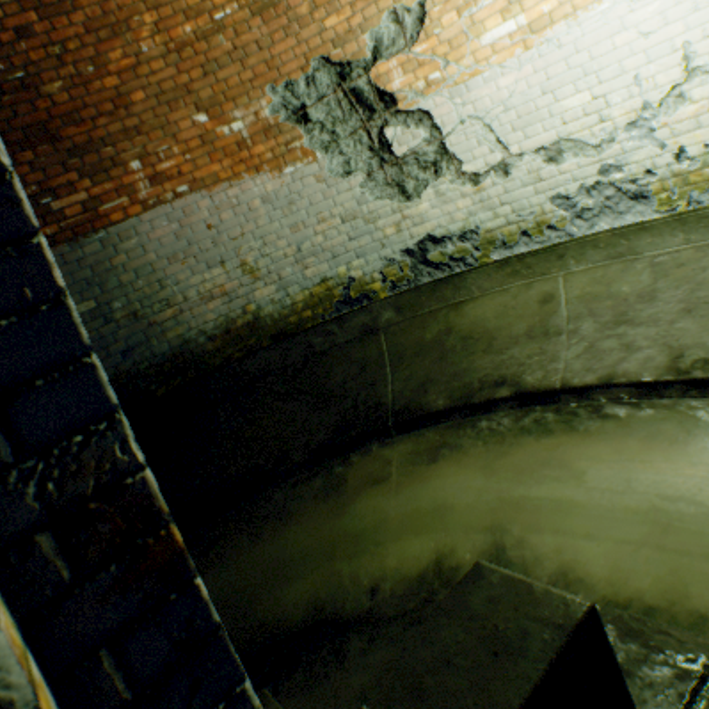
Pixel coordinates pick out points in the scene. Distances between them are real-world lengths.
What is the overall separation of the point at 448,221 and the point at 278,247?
1.66 metres

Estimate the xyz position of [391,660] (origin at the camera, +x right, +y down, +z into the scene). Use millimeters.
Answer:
(86, 720, 1503)

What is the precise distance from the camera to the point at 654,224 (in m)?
4.26

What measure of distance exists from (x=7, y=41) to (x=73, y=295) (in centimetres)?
216

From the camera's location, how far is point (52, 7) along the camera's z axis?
414cm

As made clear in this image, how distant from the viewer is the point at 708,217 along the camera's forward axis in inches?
159

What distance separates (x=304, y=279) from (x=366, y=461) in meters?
2.11

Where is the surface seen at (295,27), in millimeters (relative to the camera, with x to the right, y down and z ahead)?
(-524, -2928, 4684)

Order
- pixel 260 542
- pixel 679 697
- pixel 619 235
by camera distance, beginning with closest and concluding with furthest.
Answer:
1. pixel 679 697
2. pixel 260 542
3. pixel 619 235

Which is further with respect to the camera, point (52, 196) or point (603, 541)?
point (52, 196)

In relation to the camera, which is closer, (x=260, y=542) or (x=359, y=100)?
(x=260, y=542)

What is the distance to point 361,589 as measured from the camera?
2.97 m

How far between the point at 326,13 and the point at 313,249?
7.02 ft

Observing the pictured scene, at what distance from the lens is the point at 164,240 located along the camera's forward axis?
206 inches

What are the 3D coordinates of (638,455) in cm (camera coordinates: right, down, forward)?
(144, 48, 306)

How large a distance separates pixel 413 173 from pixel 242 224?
5.60 feet

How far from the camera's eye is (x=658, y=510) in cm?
266

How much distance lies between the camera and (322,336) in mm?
5624

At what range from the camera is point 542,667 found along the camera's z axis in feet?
4.35

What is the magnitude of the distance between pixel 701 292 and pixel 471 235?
1.90 meters

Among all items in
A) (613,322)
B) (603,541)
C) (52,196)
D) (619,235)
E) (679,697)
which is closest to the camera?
(679,697)

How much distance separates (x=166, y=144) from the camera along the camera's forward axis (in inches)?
198

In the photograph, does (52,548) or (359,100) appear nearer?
(52,548)
